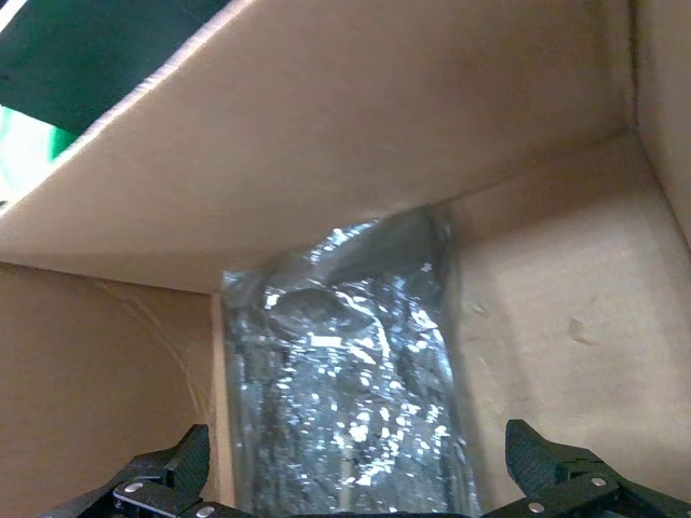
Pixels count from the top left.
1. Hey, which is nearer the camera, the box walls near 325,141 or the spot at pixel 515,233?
box walls near 325,141
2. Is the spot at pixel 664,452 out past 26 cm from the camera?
No
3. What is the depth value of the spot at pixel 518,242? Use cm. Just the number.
22
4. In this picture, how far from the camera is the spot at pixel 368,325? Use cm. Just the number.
24
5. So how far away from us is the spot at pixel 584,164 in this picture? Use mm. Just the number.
207
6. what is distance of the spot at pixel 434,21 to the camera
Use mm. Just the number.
127
